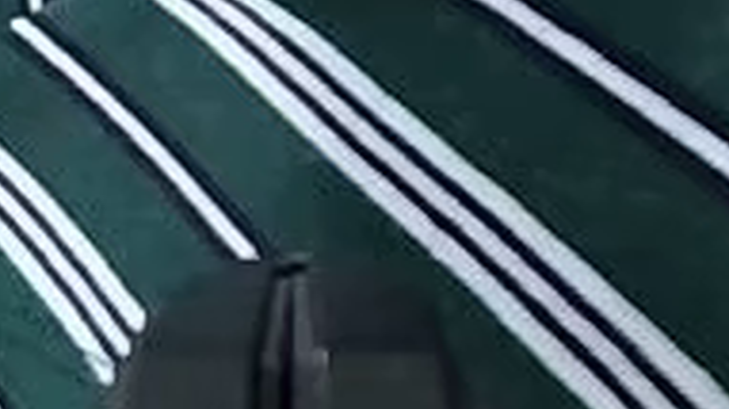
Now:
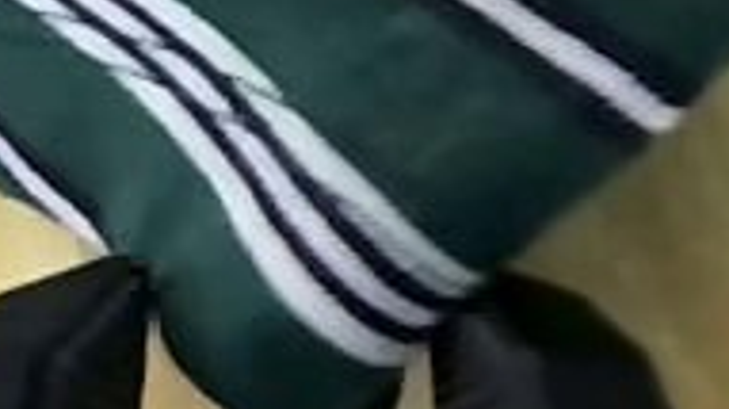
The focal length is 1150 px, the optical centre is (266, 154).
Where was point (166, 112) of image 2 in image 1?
out of view
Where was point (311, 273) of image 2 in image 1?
out of view
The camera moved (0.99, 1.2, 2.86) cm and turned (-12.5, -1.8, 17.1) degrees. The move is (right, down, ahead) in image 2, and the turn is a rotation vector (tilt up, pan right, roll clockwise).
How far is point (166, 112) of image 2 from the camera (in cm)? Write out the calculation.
Match in image 1: out of view, so can't triangulate
Depth by eye ≈ 9.3 cm
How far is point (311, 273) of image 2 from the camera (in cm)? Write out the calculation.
Match in image 1: out of view, so can't triangulate
Depth by eye ≈ 8.5 cm
